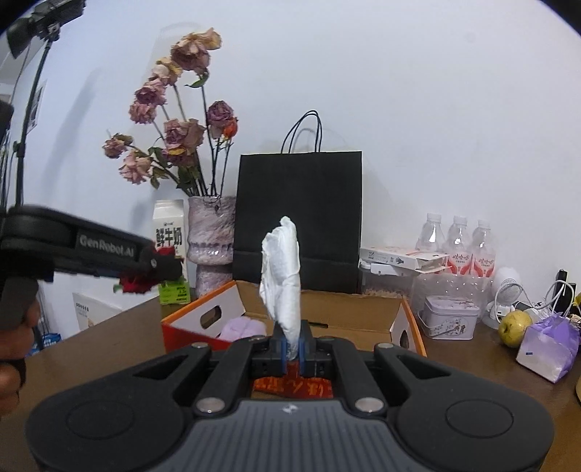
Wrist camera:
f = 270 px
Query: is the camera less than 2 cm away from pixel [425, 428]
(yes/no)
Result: No.
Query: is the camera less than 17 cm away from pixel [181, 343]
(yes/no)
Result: No.
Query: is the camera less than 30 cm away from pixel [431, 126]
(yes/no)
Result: No.
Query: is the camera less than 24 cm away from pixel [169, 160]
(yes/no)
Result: No.
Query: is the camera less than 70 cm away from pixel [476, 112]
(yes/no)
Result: Yes.
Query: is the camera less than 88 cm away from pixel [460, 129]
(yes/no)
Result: Yes.
